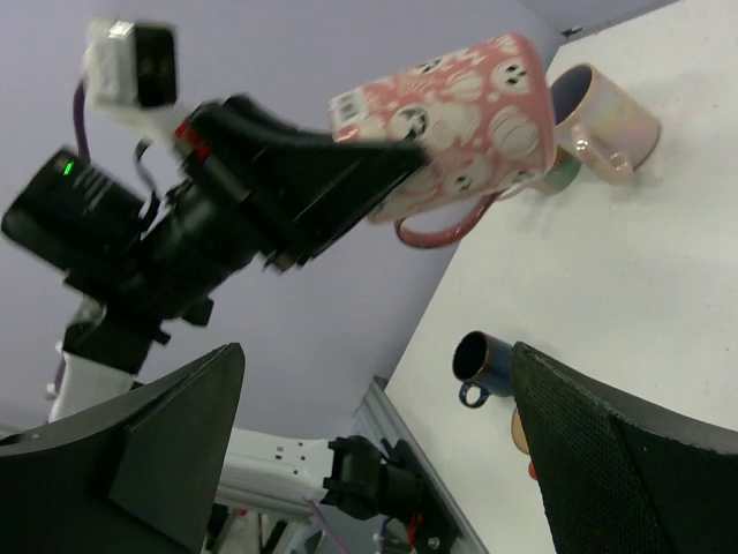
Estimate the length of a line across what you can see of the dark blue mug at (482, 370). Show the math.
True size ≈ 8.5 cm
Endpoints: (481, 331), (483, 403)
Apparent size = √((483 − 481)² + (403 − 331)²) = 72 px
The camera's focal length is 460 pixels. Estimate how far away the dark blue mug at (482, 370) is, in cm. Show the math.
Distance = focal length × true size ÷ apparent size = 460 × 8.5 ÷ 72 = 54.3 cm
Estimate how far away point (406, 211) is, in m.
0.26
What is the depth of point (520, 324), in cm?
59.4
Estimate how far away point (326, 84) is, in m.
0.74
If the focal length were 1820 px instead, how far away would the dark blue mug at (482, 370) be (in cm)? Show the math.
Distance = focal length × true size ÷ apparent size = 1820 × 8.5 ÷ 72 = 214.9 cm
